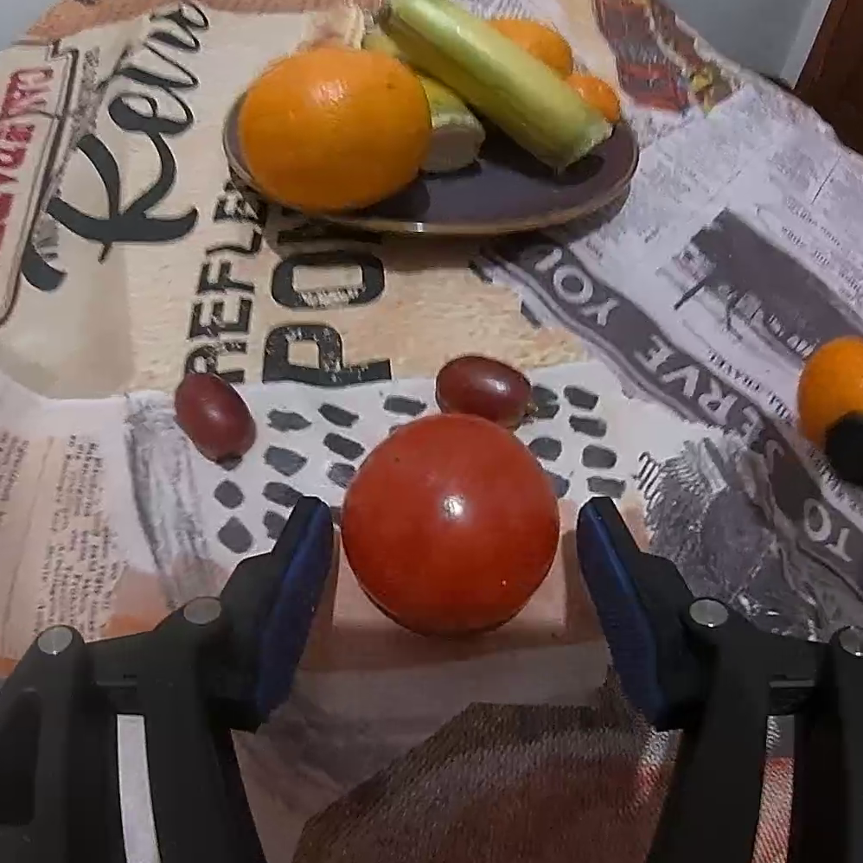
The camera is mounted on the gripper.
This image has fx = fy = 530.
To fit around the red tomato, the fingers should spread 4.7 centimeters.
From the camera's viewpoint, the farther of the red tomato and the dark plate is the dark plate.
